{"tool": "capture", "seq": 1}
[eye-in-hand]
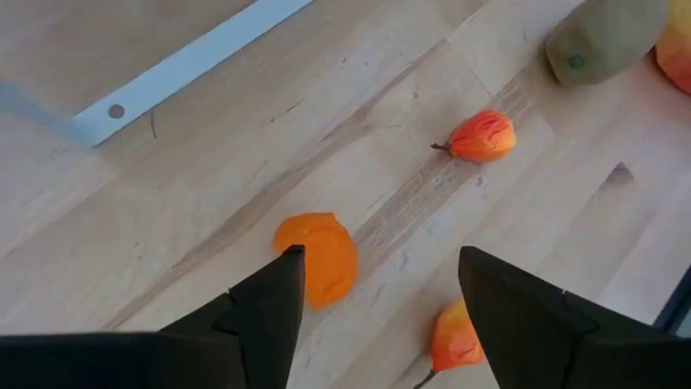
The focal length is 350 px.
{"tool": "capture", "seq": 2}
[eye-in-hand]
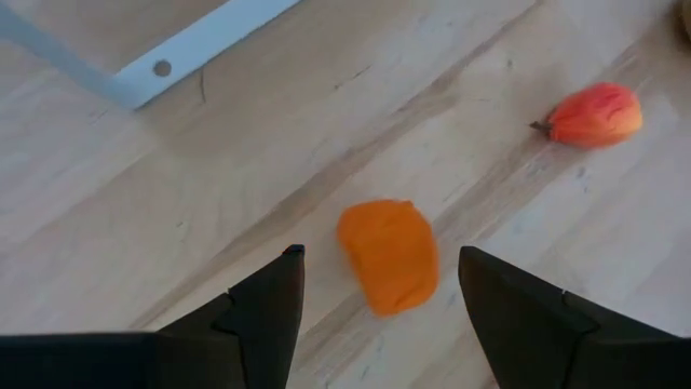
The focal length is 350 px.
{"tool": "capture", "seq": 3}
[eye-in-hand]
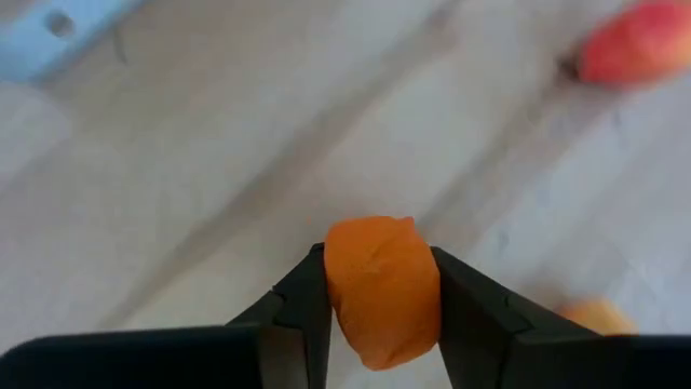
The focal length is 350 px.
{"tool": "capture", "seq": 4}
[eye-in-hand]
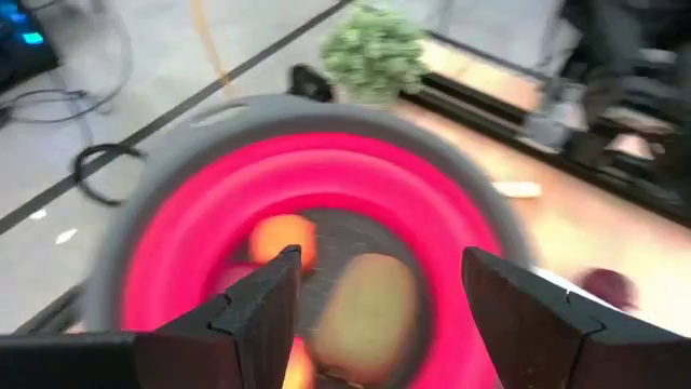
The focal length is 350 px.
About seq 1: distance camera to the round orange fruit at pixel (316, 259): 5.4 inches
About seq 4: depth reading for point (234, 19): 88.9 inches
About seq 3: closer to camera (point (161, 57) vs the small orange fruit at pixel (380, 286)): the small orange fruit at pixel (380, 286)
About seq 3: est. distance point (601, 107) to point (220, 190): 5.4 inches
